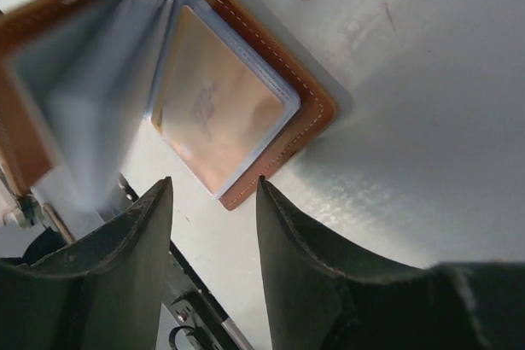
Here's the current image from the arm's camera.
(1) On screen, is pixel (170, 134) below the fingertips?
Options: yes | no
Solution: no
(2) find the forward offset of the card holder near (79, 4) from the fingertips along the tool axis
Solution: 2.4 cm.
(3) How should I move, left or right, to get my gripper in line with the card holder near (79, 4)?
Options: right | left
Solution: left
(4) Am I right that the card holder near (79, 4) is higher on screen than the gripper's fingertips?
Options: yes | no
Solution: yes
